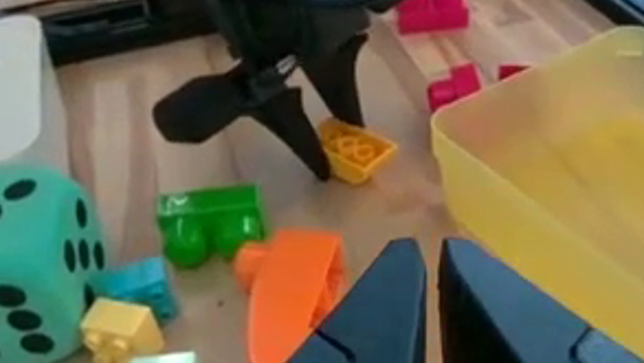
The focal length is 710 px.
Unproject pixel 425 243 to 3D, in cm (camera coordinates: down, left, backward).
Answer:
(3.7, -6.4, -43.7)

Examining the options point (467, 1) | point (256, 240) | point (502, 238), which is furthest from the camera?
point (467, 1)

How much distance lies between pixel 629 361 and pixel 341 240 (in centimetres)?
38.1

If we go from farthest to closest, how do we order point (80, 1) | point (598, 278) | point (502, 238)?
1. point (80, 1)
2. point (502, 238)
3. point (598, 278)

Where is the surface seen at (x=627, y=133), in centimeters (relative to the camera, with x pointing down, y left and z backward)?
(-3.4, -21.8, -49.4)

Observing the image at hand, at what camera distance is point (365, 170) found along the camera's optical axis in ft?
1.54

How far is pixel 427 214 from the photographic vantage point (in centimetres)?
45.6

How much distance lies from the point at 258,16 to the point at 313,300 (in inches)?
6.71

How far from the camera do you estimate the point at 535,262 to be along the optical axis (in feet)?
1.26

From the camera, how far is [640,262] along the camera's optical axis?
40.4cm

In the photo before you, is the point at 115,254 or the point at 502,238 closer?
the point at 502,238

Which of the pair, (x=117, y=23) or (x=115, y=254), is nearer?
(x=115, y=254)

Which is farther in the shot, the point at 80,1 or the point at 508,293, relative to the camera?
the point at 80,1

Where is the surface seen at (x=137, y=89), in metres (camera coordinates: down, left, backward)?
(-0.078, 0.155, -0.616)

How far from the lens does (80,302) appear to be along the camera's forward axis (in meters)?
0.39

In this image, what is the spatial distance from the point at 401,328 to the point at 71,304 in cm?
33.6

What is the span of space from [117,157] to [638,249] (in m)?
0.37

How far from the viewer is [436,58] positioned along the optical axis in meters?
0.60

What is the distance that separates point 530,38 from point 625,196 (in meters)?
0.21

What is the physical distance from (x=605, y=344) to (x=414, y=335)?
19 millimetres

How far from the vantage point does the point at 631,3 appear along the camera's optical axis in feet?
1.99

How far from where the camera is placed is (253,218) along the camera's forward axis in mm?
438

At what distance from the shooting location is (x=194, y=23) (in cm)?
66.9
